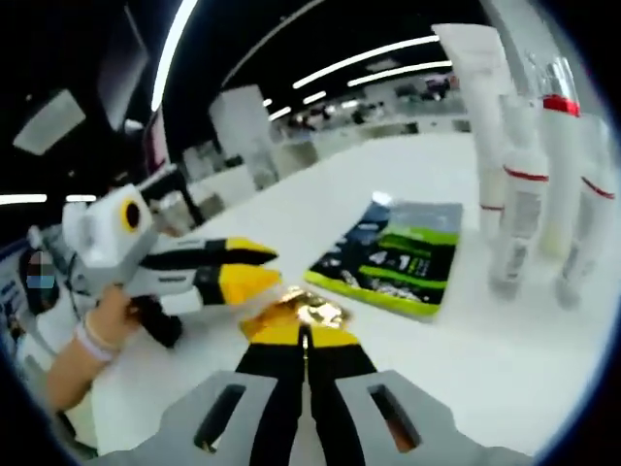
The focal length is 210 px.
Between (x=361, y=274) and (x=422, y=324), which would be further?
(x=361, y=274)

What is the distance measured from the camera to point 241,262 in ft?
0.585

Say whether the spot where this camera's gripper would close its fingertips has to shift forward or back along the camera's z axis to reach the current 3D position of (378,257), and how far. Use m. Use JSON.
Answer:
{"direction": "forward", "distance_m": 0.043}

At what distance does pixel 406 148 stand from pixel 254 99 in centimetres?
414.5

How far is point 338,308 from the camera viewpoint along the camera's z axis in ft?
0.466

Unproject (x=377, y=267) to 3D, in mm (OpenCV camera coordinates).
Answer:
(57, 28, 161)

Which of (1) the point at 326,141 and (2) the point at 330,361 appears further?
(1) the point at 326,141

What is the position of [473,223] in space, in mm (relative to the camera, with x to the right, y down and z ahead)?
(171, -10, 164)

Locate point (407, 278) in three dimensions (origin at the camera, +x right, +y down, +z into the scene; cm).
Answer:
(7.4, 3.4, 13.9)

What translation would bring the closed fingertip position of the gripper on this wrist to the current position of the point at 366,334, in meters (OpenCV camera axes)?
(0.026, 0.009, -0.011)

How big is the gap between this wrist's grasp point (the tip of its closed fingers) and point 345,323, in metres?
0.016

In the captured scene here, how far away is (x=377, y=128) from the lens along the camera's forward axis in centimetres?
214.6

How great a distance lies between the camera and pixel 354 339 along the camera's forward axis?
0.085 meters

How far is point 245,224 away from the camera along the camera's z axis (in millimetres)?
366

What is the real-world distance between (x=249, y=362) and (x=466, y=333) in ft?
0.393

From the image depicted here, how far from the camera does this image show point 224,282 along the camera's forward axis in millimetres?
138

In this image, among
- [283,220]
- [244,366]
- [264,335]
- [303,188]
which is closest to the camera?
[244,366]

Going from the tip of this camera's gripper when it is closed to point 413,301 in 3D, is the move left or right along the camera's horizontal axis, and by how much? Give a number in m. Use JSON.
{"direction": "right", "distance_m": 0.059}

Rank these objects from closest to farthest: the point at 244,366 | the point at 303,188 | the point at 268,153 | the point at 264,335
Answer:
the point at 244,366
the point at 264,335
the point at 303,188
the point at 268,153

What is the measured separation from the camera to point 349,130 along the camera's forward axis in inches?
91.78

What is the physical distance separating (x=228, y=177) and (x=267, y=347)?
204.0 centimetres

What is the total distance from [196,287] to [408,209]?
23.2 centimetres

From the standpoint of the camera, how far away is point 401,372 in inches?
3.35

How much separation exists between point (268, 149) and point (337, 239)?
3788 mm

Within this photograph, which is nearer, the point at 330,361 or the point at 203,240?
the point at 330,361

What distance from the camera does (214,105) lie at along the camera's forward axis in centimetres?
325.0

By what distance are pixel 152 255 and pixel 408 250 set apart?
231 millimetres
